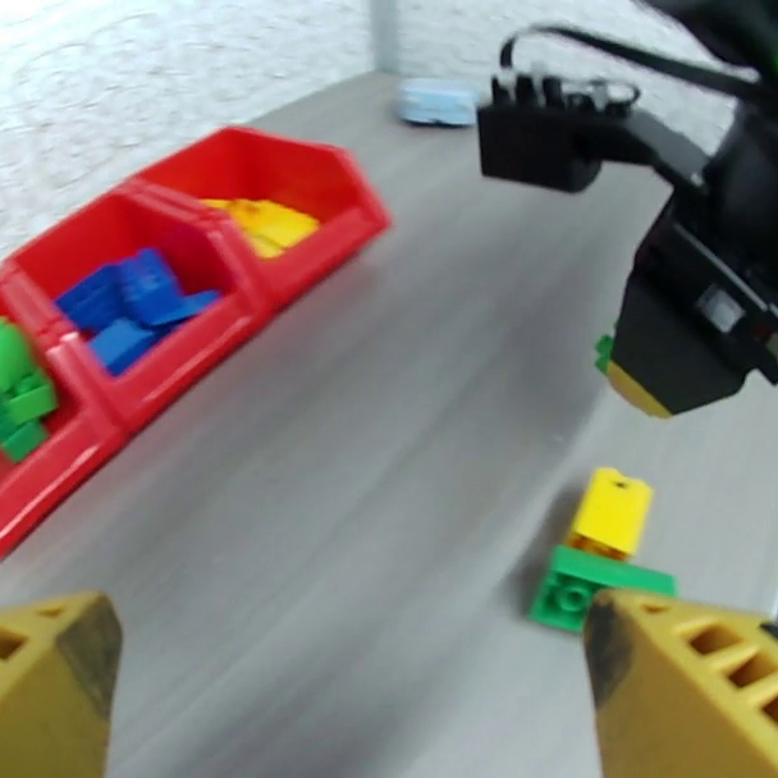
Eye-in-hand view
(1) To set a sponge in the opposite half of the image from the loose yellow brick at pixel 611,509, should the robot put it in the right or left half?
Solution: Left
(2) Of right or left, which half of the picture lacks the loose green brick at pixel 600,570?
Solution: Left
